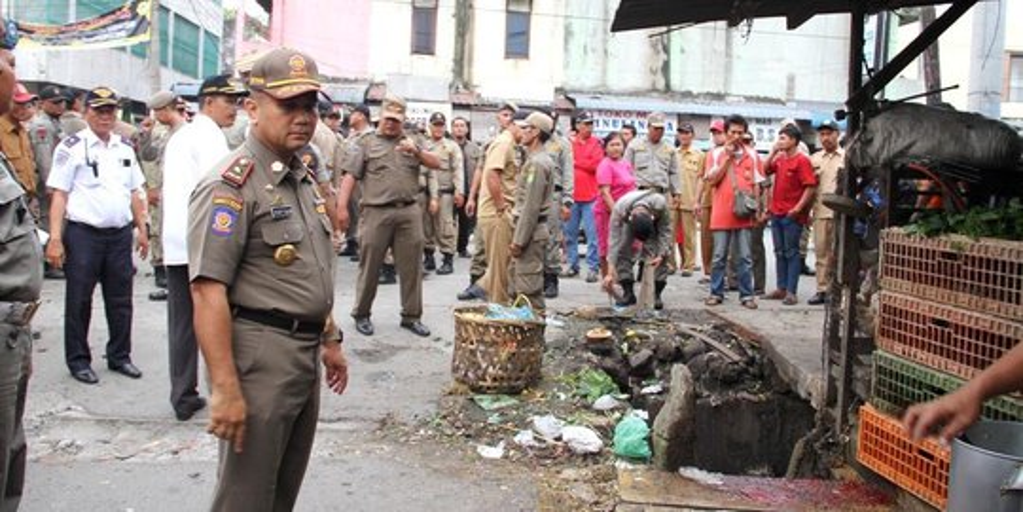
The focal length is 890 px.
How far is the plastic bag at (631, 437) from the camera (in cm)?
518.0
